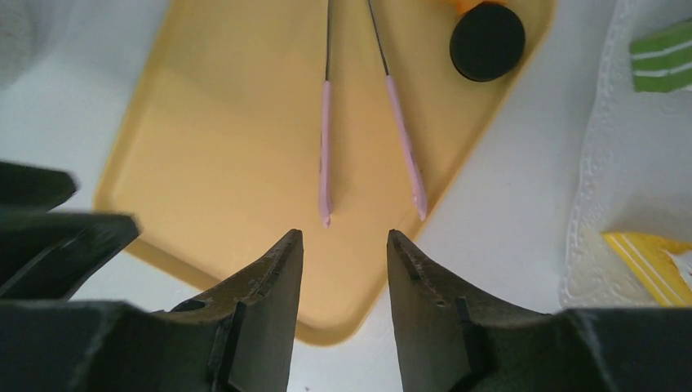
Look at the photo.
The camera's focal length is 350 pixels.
Straight-line distance, gripper fingertips to the green pastry, in centimeters? Use a full sentence.
Answer: Measured from the fingertips, the green pastry is 22.4 cm away.
how far ahead along the gripper direction is the yellow board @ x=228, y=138
[centimeters] Use a full sentence.
Answer: Ignoring sideways offset, the yellow board is ahead of the fingertips along the gripper's axis by 11.1 cm.
The black round: how far in front of the fingers, along the direction the hand points, in centimeters? Use a full sentence.
Answer: The forward distance from the fingertips along the gripper's axis to the black round is 13.7 cm.
Quick sanity check: is the yellow wedge closer than 29 cm to the end effector tips?
Answer: Yes.
